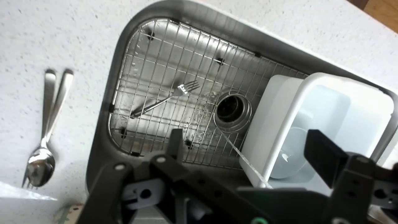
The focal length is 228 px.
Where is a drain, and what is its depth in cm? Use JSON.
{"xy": [231, 110], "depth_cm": 70.9}
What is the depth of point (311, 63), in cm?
52.6
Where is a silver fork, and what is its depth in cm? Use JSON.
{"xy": [182, 89], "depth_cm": 57.0}
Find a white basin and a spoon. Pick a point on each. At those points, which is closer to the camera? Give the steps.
White basin: pixel (270, 109), depth ≈ 59.7 cm
Spoon: pixel (41, 166), depth ≈ 31.0 cm
Comparison: 31.0 < 59.7
Closer to the camera: spoon
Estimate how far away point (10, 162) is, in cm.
31.7
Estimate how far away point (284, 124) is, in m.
0.512
